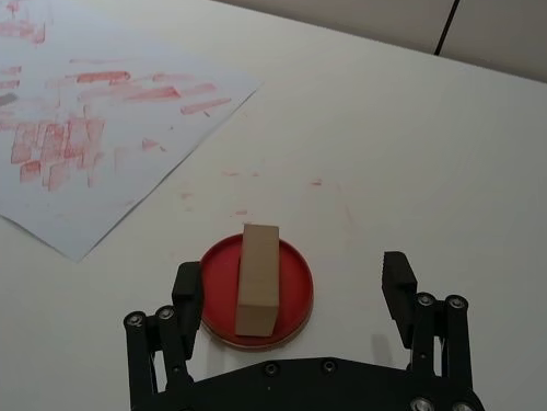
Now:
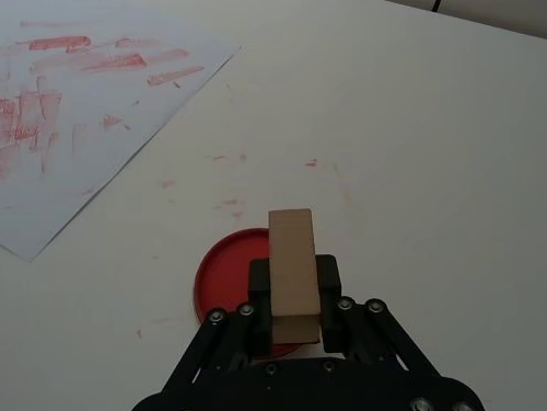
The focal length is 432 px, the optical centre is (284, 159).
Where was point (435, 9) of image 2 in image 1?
[437, 53]
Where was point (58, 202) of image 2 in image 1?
[102, 211]
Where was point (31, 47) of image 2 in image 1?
[78, 80]
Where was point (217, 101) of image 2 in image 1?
[242, 129]
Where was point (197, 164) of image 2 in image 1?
[225, 183]
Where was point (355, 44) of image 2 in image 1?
[365, 81]
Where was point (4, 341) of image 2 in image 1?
[57, 328]
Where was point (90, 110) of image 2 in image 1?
[130, 134]
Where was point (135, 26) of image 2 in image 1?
[169, 64]
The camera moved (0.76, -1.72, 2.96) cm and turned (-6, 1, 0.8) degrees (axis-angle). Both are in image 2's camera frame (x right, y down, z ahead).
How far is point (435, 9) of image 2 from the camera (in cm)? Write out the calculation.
In image 1: (437, 53)
Lens distortion: small
Without the rotation = (437, 53) rotated by (6, -1, -0.8) degrees = (431, 2)
Disparity in y = 2 − 9 = -7 px, too small to triangulate
Estimated depth ≈ 43.2 cm
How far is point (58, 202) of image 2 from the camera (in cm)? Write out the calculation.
In image 1: (102, 211)
Lens distortion: small
Without the rotation = (102, 211) rotated by (6, -1, -0.8) degrees = (95, 168)
Disparity in x = 95 − 58 = 37 px
Pixels from centre = 95 − 284 = -189 px
Depth = (focal length × move right − pixels from centre × move ahead) / disparity = (432 × 0.76 − (-189) × 2.96) / 37 = (328.32 − (-559.44)) / 37 = 887.76 / 37 = 24.0 cm
